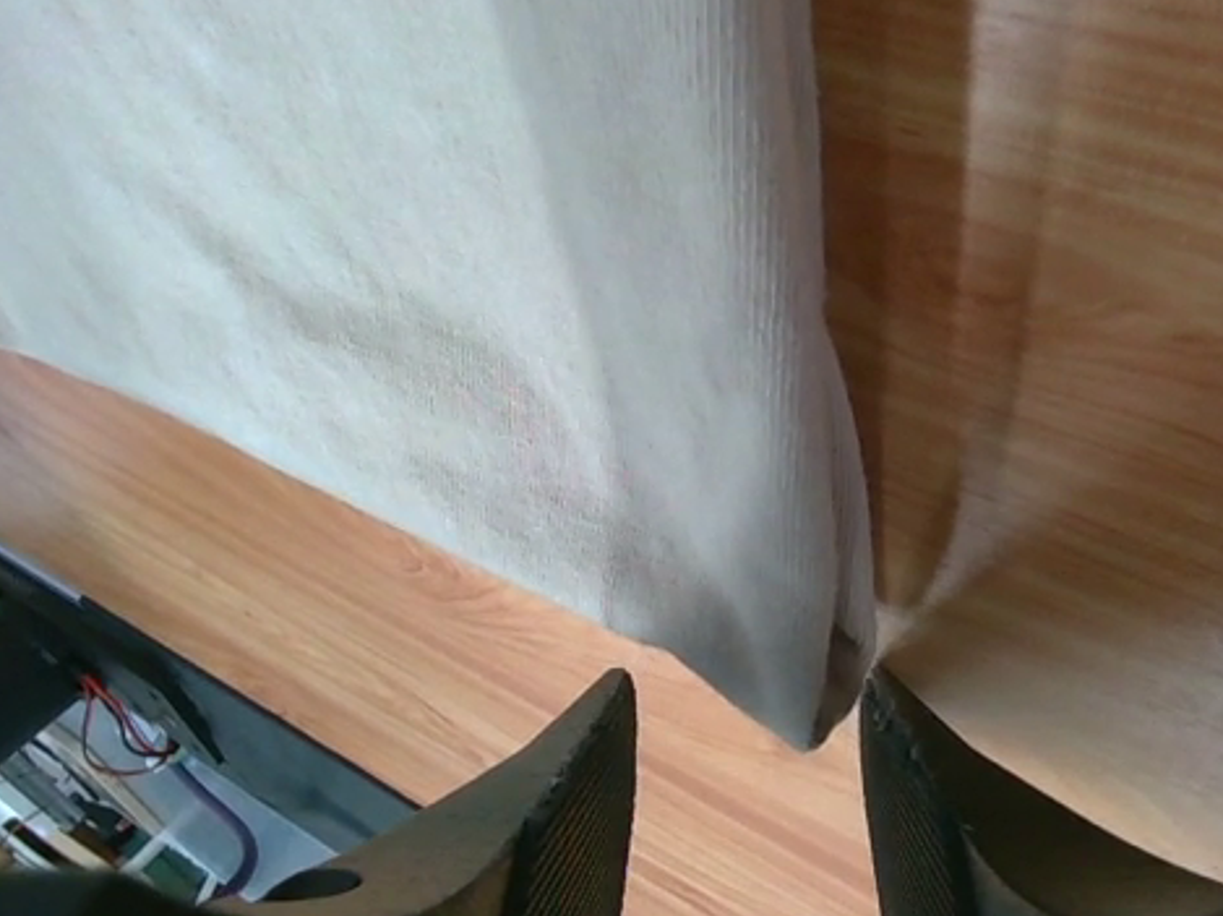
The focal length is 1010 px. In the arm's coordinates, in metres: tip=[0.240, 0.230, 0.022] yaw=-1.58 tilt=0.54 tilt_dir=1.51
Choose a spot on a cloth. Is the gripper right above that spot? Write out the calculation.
Cloth: pixel (436, 212)
Where the gripper would land: (779, 647)
Offset right in the image ≈ -0.038 m
Offset up in the image ≈ 0.068 m
Image right, in the arm's axes = (cos(yaw), sin(yaw)) = (cos(-1.58), sin(-1.58)) = (-0.009, -1.000)
Image up, in the arm's axes = (-sin(yaw), cos(yaw)) = (1.000, -0.009)
Move = offset right * image right + offset up * image up = -0.038 * (-0.009, -1.000) + 0.068 * (1.000, -0.009) = (0.068, 0.037) m
Target = tip + move = (0.240, 0.230) + (0.068, 0.037) = (0.308, 0.267) m
Distance to move = sqrt(0.068^2 + 0.037^2) = 0.077 m
Lined up (within 0.02 m)? 0.077 >= 0.02, so no
